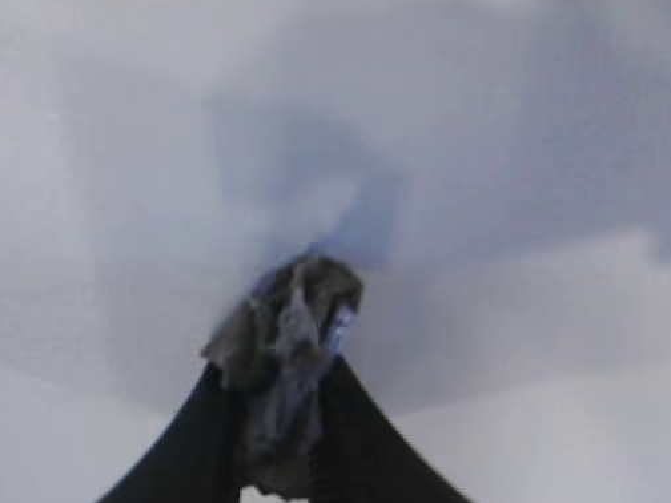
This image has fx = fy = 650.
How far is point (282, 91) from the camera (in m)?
0.089
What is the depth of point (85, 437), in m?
0.129
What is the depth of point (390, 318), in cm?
10.9
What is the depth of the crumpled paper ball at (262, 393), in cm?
10.0
